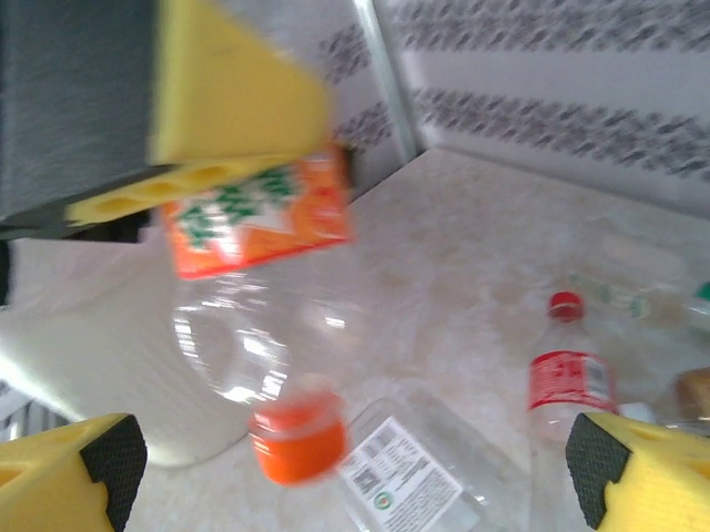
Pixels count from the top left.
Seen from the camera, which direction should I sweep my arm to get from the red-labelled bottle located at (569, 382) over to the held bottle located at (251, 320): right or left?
left

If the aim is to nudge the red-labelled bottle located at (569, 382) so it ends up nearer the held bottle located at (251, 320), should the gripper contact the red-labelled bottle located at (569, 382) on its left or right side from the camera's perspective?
right

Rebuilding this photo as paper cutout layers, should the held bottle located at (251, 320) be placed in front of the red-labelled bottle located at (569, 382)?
yes

